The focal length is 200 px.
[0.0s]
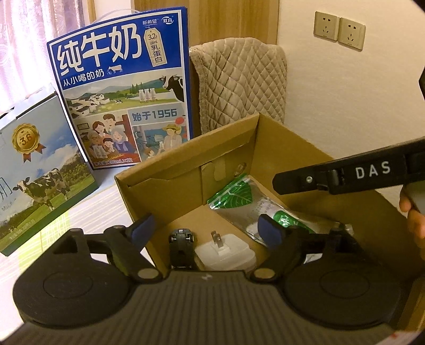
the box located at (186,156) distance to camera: 22.4cm
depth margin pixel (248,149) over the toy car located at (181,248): 6.1cm
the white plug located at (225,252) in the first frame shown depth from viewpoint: 22.7cm
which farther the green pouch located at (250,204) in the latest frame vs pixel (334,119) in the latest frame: pixel (334,119) in the latest frame
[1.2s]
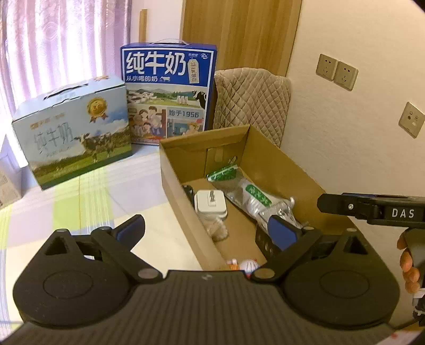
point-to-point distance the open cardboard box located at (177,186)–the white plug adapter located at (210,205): 11.0cm
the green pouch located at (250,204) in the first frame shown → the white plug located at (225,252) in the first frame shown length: 7.7cm
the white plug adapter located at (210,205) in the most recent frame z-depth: 37.8cm
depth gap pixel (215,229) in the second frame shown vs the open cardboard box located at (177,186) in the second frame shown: 5.5cm
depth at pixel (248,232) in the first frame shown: 25.7cm
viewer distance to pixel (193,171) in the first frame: 24.9cm
